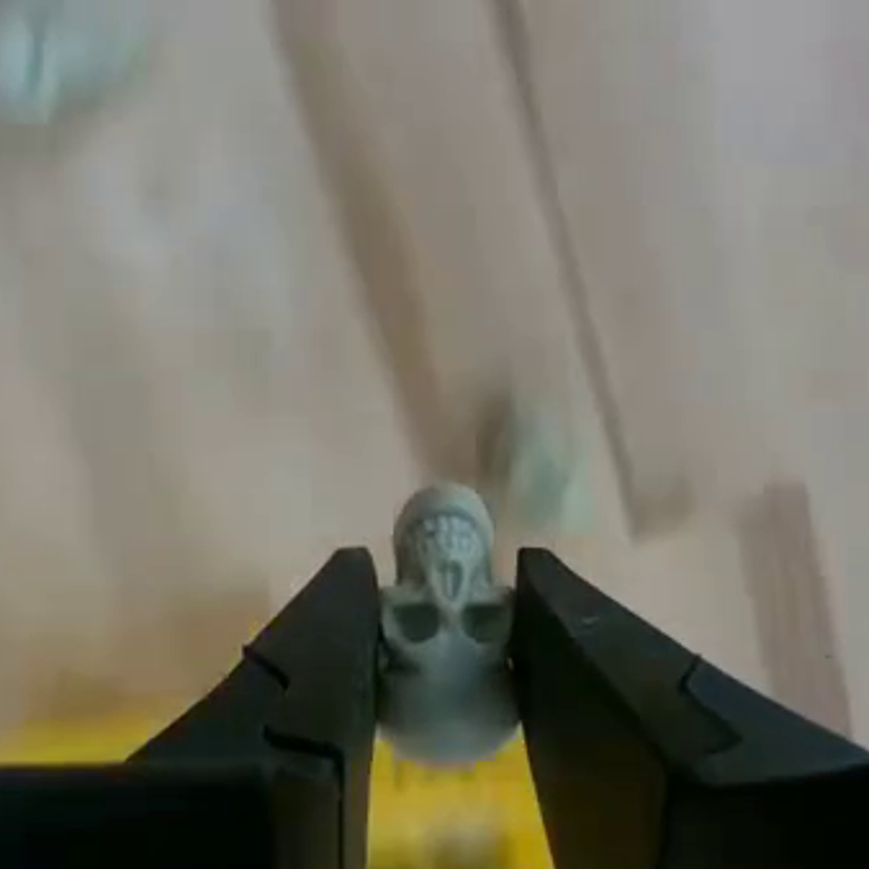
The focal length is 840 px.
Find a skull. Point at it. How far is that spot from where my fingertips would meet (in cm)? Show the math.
Where the fingertips would meet: pixel (467, 599), depth ≈ 10.9 cm
Skull: pixel (448, 716), depth ≈ 10.0 cm
Ahead = object depth - fingertip depth = 10.0 - 10.9 = -0.9 cm
Right of the fingertips ≈ -0.3 cm
Down from the fingertips ≈ 1.2 cm
Total distance = √(ahead² + right² + down²) = √((-0.9)² + (-0.3)² + 1.2²) = 1.5 cm
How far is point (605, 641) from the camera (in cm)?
8.0
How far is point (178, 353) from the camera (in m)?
0.185
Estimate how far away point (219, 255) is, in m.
0.180
